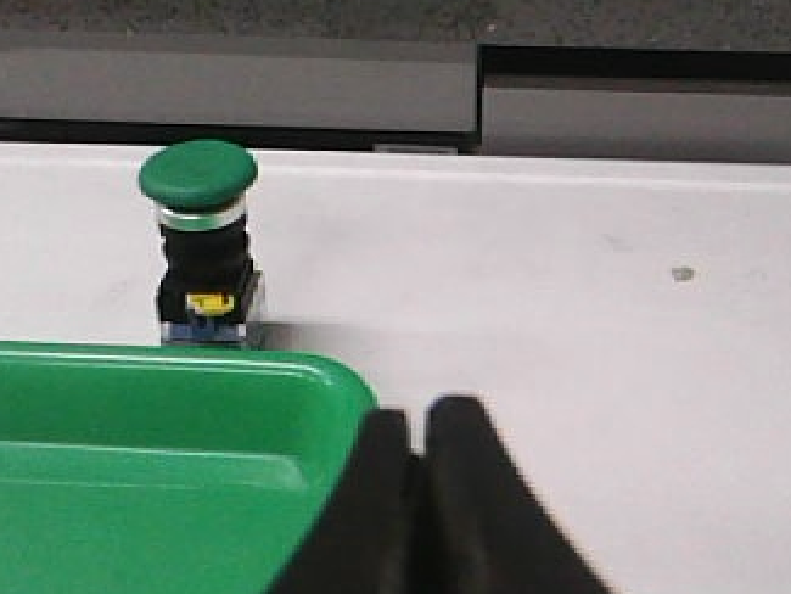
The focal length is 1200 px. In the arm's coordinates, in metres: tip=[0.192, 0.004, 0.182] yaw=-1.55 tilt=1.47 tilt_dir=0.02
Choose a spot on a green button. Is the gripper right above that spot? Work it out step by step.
Green button: pixel (198, 234)
Where the gripper would land: below the image
Error right in the image ≈ -0.074 m
Error up in the image ≈ 0.242 m
Image right, in the arm's axes = (cos(yaw), sin(yaw)) = (cos(-1.55), sin(-1.55)) = (0.021, -1.000)
Image up, in the arm's axes = (-sin(yaw), cos(yaw)) = (1.000, 0.021)
Move = error right × image right + error up × image up = -0.074 × (0.021, -1.000) + 0.242 × (1.000, 0.021) = (0.240, 0.079) m
New position = tip + move = (0.192, 0.004) + (0.240, 0.079) = (0.432, 0.083) m
Distance to move = √(0.240² + 0.079²) = 0.253 m
Lined up (within 0.02 m)? 0.253 ≥ 0.02, so no
